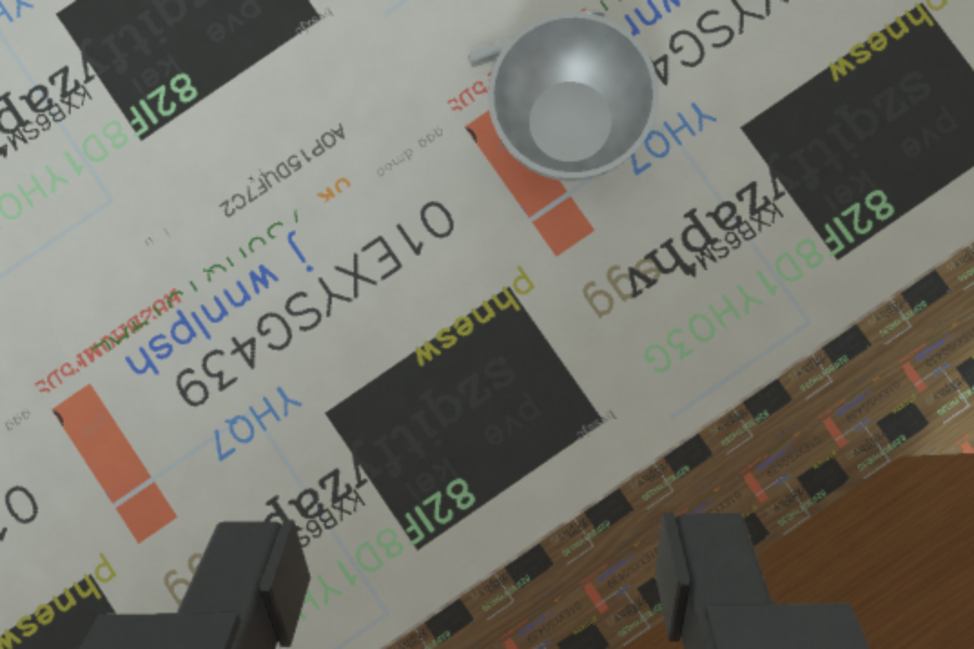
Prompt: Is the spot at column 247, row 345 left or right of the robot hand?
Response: left

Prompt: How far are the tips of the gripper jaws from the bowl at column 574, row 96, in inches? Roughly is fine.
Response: It's 14 inches.

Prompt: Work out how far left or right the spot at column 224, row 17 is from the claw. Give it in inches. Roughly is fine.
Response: About 6 inches left.

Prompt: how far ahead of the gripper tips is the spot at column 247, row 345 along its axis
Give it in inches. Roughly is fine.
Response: Looks like 10 inches.

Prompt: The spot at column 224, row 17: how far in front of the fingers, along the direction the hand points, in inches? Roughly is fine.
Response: 15 inches in the pointing direction.

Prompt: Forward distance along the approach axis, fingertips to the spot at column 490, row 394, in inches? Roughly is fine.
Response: 9 inches from the fingertips.

